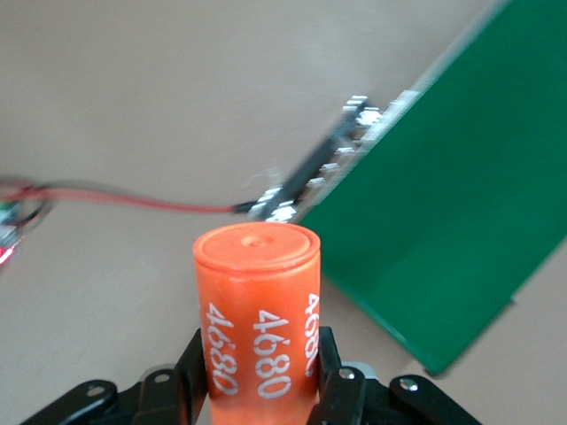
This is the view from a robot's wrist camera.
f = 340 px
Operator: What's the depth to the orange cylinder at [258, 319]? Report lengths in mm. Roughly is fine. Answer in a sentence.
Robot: The orange cylinder at [258, 319] is at a depth of 108 millimeters.
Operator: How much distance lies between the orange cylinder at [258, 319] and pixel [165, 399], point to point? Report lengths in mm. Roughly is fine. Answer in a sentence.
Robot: In the real scene, the orange cylinder at [258, 319] and pixel [165, 399] are separated by 35 millimeters, point to point.
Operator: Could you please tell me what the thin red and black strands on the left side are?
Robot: Electrical wires
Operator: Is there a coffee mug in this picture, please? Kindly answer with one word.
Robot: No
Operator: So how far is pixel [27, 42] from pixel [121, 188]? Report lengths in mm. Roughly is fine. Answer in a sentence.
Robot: Pixel [27, 42] and pixel [121, 188] are 140 millimeters apart.
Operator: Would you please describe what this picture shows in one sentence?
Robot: An orange cylinder marked 4680 in white stands between black gripper fingers, with a flat green rectangular object, a blurry metallic part and red and black wires behind it on a plain pale surface.
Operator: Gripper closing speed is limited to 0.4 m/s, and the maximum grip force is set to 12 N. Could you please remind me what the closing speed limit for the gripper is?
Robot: The gripper's closing speed is limited to 0.4 m/s.
